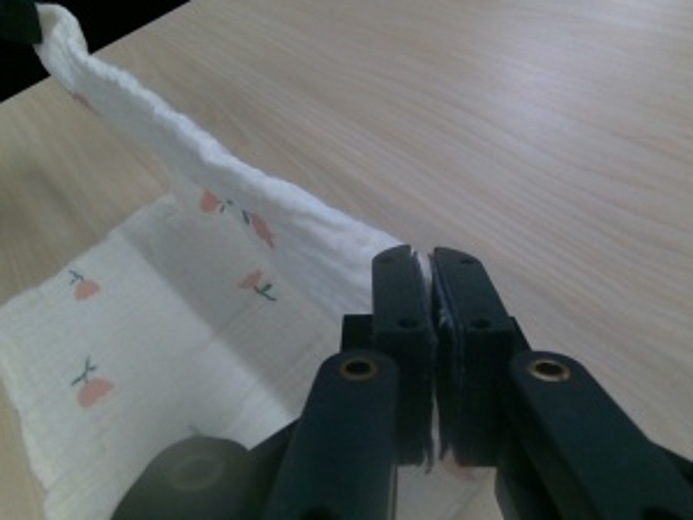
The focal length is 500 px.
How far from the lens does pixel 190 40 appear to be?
0.506 meters

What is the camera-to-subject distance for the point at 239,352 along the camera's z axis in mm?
256

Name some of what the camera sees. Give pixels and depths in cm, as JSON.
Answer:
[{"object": "cloth", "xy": [118, 329], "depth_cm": 28.7}]

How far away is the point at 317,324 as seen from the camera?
25.5 centimetres

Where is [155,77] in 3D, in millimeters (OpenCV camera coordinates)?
(-174, -168, 472)

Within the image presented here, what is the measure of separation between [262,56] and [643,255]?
356 mm

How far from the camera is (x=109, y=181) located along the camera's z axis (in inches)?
15.04

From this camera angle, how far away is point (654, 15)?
353mm

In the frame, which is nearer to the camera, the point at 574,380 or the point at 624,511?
the point at 624,511

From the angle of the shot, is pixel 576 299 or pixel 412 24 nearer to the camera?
pixel 576 299

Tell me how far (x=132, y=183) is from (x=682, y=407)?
0.359 meters

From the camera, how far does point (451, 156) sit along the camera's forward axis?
0.310 metres

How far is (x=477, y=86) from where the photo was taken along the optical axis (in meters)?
0.348

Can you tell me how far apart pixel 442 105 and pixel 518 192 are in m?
0.101

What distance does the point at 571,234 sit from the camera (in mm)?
252

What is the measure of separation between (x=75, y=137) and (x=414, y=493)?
404 millimetres

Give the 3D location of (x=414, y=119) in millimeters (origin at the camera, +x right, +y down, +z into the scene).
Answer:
(47, -97, 342)

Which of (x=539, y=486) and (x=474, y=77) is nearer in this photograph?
(x=539, y=486)
